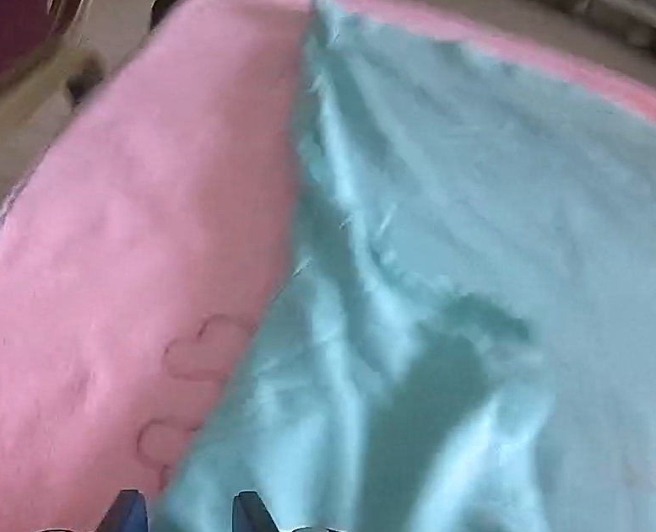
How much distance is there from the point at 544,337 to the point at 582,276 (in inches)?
2.37

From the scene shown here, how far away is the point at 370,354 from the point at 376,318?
16mm

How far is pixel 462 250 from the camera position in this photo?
28.1 cm

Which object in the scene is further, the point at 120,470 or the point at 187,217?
the point at 187,217

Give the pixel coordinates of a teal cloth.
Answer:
(529,238)

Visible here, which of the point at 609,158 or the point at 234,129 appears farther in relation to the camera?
the point at 609,158

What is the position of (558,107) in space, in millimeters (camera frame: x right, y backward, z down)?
(176, -441, -121)

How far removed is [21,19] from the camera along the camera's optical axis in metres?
0.314

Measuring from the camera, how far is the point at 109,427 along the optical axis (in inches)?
7.07

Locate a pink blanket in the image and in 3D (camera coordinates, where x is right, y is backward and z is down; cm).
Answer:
(107, 238), at (-8.6, -23.8, -1.2)

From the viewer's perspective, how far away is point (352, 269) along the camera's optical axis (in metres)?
0.235

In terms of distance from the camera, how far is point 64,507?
0.156 meters

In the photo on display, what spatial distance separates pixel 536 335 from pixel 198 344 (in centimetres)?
13.9

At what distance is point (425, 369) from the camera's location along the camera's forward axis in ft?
0.708

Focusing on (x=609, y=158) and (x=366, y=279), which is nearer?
(x=366, y=279)

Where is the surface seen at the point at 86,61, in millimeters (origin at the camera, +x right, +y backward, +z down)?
(-145, -360, -133)

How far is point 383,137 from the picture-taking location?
0.337 metres

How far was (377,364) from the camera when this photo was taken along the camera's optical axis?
0.688 feet

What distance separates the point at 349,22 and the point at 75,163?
0.264 metres
